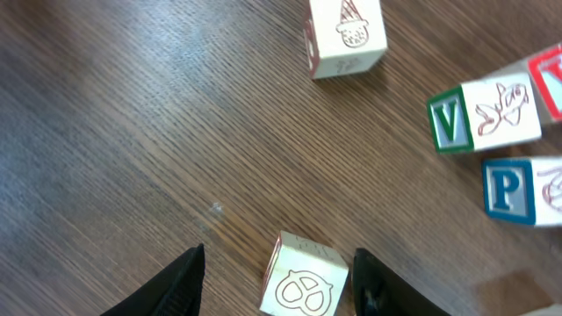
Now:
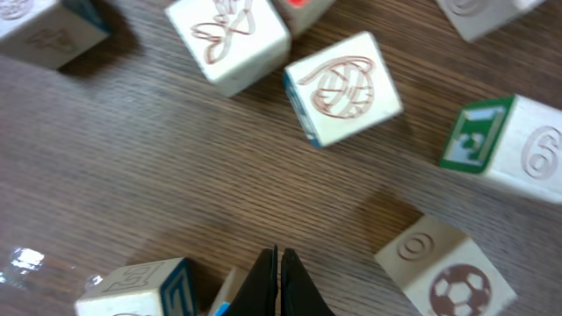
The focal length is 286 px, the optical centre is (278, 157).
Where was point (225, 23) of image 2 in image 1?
[501, 111]
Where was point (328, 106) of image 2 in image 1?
[552, 199]
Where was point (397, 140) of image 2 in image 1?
[552, 235]
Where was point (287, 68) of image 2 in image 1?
[531, 160]
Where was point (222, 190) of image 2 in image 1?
[404, 222]
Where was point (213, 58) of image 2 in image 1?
[483, 132]
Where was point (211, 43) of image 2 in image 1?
[485, 121]
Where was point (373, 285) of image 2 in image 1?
out of view
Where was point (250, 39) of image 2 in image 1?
[512, 129]
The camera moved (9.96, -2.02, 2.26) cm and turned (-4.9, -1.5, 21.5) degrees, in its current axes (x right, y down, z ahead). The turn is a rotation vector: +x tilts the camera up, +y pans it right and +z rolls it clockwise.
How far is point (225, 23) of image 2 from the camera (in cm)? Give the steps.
Match in image 1: (501, 111)
Lens distortion: small
Corrected for the turn = (501, 111) rotated by (4.9, 1.5, -21.5) degrees = (481, 0)
Parallax in x = 481 - 225 = 256 px
Pixels from centre = 481 - 278 = 203 px
Depth = (focal length · move right - pixels from centre · move ahead) / parallax = (286 · 9.96 - 203 · 2.26) / 256 = (2848.56 - 458.78) / 256 = 2389.78 / 256 = 9.3 cm
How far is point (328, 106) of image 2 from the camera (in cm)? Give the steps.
Match in image 1: (552, 199)
Lens distortion: small
Corrected for the turn = (552, 199) rotated by (4.9, 1.5, -21.5) degrees = (560, 68)
Parallax in x = 560 - 328 = 232 px
Pixels from centre = 560 - 278 = 282 px
Depth = (focal length · move right - pixels from centre · move ahead) / parallax = (286 · 9.96 - 282 · 2.26) / 232 = (2848.56 - 637.32) / 232 = 2211.24 / 232 = 9.5 cm
